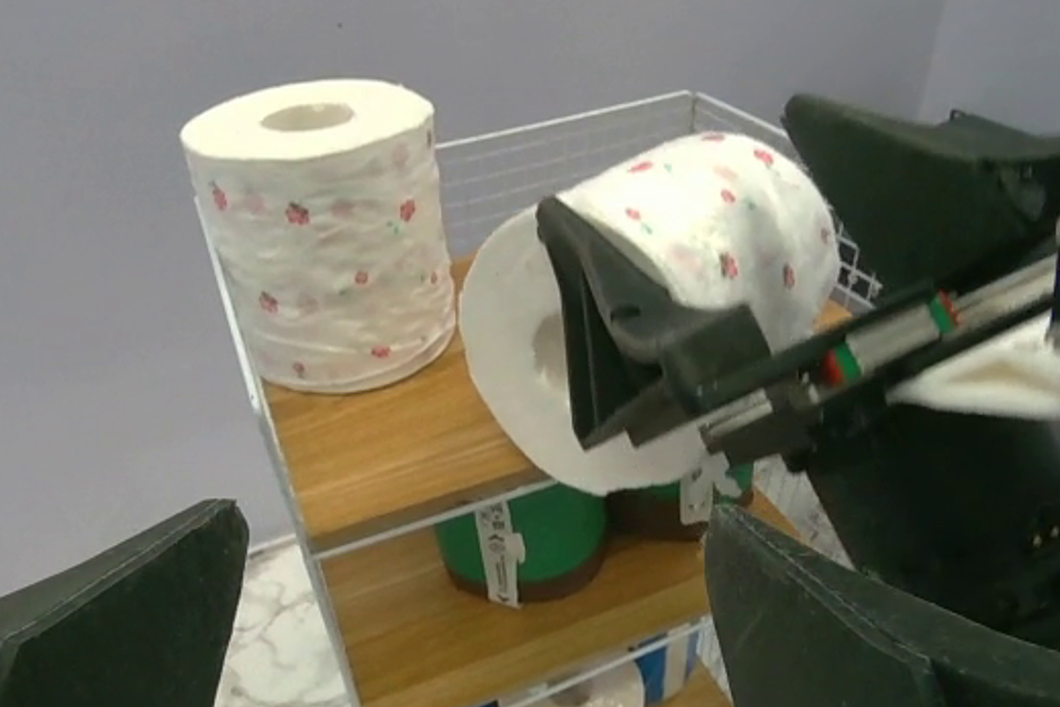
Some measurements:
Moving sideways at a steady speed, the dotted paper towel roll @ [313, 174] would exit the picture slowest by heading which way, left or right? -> right
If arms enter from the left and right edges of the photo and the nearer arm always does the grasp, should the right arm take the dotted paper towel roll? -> no
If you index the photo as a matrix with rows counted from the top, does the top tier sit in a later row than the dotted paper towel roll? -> yes
